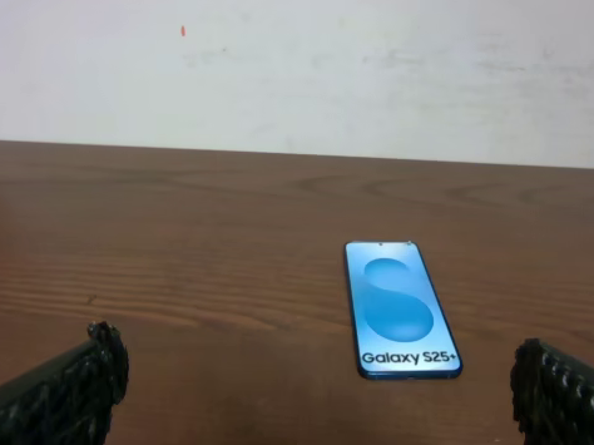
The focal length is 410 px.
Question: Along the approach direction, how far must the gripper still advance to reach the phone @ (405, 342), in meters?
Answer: 0.160 m

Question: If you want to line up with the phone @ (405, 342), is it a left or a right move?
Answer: right

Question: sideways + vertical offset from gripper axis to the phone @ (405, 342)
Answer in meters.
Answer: right: 0.063 m; down: 0.142 m

